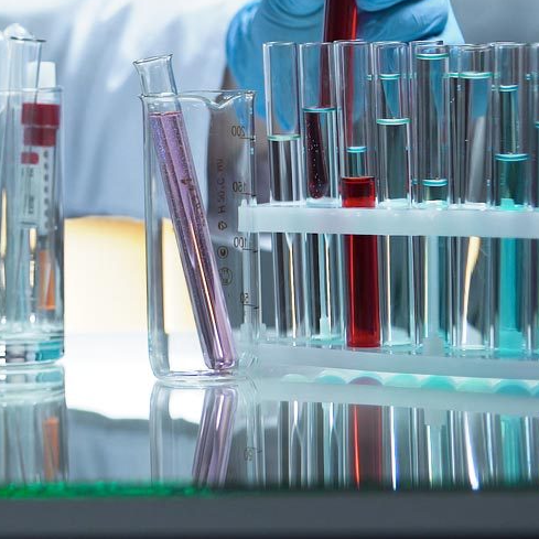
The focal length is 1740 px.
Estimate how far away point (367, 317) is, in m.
0.80
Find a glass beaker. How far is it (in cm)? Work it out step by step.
Location: (221, 230)
Edges: (194, 374), (205, 92)
Apparent span = sqrt((205 - 194)**2 + (374 - 92)**2) = 282 px
True span ~ 13.4 cm
Depth = focal length * true span / apparent span = 1740 * 13.4 / 282 = 82.7 cm
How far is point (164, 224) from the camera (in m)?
0.83
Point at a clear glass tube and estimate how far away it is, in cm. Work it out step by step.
Location: (187, 212)
Edges: (152, 60), (223, 368)
Apparent span = sqrt((223 - 152)**2 + (368 - 60)**2) = 316 px
True span ~ 14.9 cm
Depth = focal length * true span / apparent span = 1740 * 14.9 / 316 = 82.0 cm
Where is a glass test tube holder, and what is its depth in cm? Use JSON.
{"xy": [504, 225], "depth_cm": 77.0}
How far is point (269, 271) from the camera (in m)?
0.84
